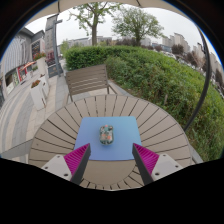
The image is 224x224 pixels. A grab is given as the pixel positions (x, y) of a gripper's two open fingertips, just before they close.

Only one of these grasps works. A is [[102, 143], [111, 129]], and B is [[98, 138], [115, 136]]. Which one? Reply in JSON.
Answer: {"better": "B", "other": "too_narrow"}

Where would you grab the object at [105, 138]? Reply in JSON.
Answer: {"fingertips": [[97, 136], [116, 135]]}

